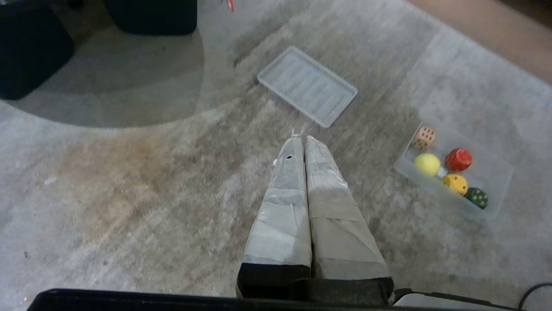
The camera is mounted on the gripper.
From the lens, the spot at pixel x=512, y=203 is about 78.0 centimetres away.
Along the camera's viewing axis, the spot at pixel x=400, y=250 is 69.3 centimetres out.
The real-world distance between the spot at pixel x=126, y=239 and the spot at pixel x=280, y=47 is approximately 72.2 centimetres.
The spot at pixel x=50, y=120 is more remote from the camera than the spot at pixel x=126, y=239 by 10.0 centimetres.
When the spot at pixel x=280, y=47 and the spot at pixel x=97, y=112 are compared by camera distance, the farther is the spot at pixel x=280, y=47.
